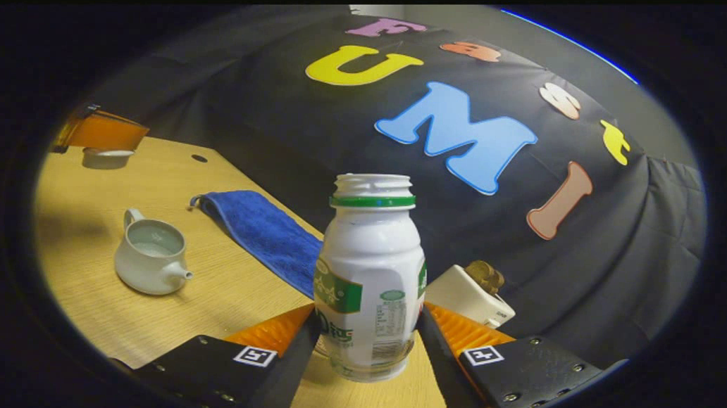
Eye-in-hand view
Where along the depth axis is the point at [370, 390], counting from the camera? Answer: The distance between the camera and the point at [370, 390] comes out to 0.167 meters.
Between the point at [336, 300] and the point at [211, 277], what's closest to the camera? Answer: In the comparison between the point at [336, 300] and the point at [211, 277], the closer to the camera is the point at [336, 300].
Does the point at [243, 283] appear deeper in the image than the point at [268, 98]? Answer: no
Which is farther from the spot the photo was taken from, the point at [239, 162] or the point at [415, 136]? Answer: Of the point at [239, 162] and the point at [415, 136], the one sitting further away is the point at [239, 162].
Between the point at [239, 162] and the point at [243, 283], what's the distance? Answer: As the crow flies, the point at [239, 162] to the point at [243, 283] is 0.602 meters.
What is the true 3D distance from the point at [370, 390] to the point at [268, 98]? Answer: In the real scene, the point at [370, 390] and the point at [268, 98] are separated by 0.872 meters, point to point.
